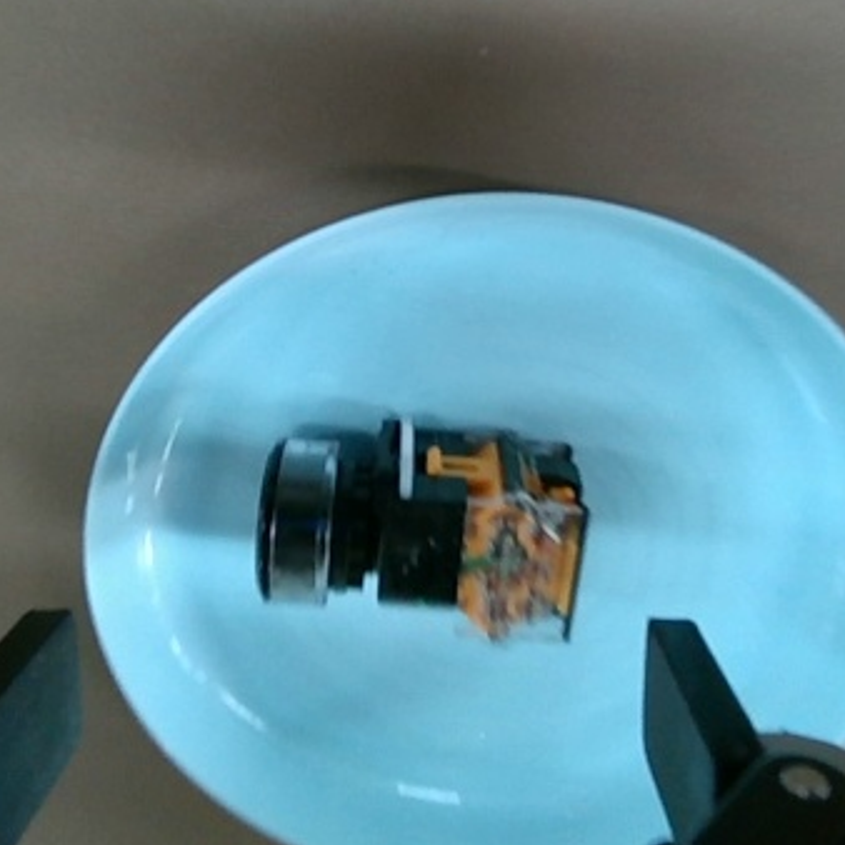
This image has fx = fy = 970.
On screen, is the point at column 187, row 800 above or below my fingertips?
below

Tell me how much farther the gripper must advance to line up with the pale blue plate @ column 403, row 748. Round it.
0.08 metres

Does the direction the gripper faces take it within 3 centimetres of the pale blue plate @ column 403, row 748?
no

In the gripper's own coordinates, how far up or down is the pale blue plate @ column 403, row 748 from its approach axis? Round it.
0.07 metres down

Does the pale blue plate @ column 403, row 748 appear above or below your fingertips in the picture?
below

